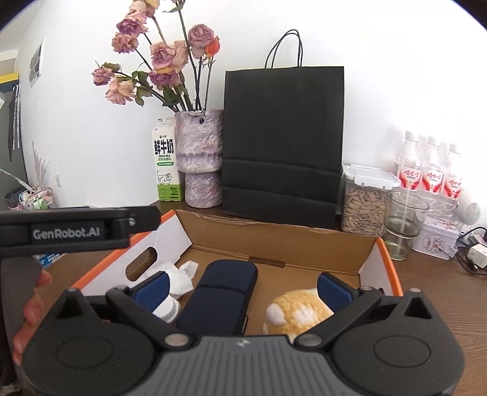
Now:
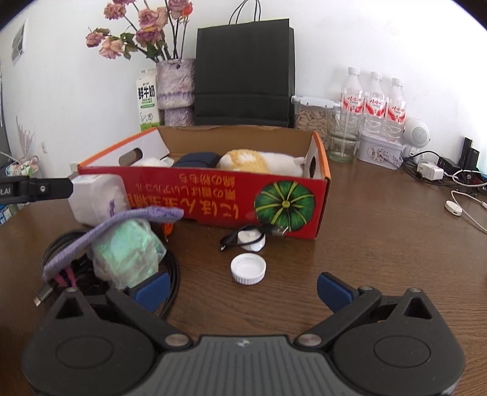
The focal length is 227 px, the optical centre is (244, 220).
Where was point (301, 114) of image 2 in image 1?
[353, 196]
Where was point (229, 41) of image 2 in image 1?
[267, 92]
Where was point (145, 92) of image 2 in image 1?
[162, 147]
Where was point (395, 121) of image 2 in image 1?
[451, 197]
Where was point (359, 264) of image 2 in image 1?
out of view
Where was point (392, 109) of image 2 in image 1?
[449, 183]
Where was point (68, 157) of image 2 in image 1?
[82, 197]
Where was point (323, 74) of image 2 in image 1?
[375, 137]
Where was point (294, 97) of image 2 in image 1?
[346, 174]
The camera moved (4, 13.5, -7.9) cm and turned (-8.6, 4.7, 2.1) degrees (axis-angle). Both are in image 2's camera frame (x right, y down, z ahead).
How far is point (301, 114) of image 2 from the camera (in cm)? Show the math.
In image 1: (353, 196)
Lens distortion: too large to triangulate
Depth ≈ 48.7 cm
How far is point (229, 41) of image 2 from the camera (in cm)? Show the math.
In image 1: (267, 92)
Lens distortion: too large to triangulate
Depth ≈ 43.6 cm
